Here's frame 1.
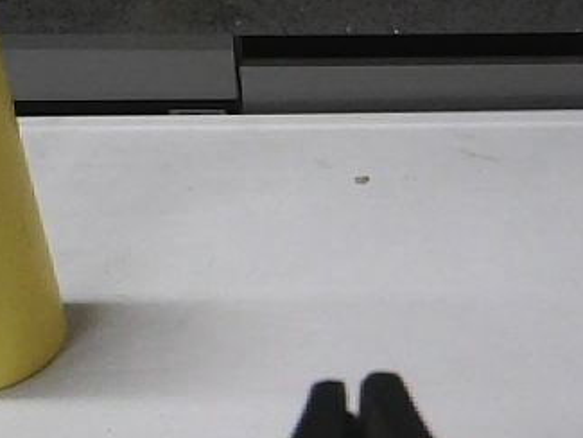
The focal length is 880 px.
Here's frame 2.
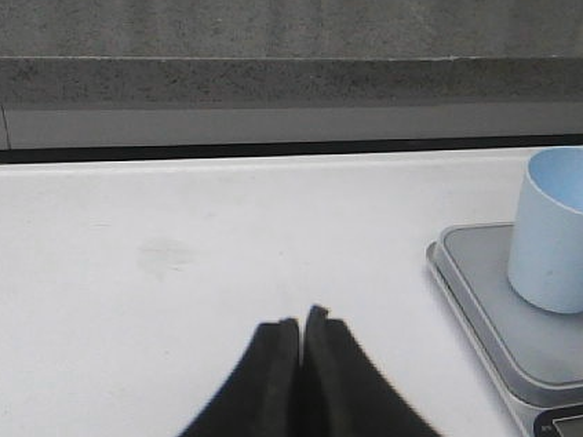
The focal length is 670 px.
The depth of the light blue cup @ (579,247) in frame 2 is 37 cm.
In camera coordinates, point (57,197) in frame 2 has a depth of 54 cm.
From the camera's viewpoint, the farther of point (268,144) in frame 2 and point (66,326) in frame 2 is point (268,144) in frame 2.
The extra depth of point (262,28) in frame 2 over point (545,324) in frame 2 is 19 cm.
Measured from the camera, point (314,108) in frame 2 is 60 cm away.
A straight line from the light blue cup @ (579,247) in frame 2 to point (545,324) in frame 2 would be 6 cm long.
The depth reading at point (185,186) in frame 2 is 56 cm.
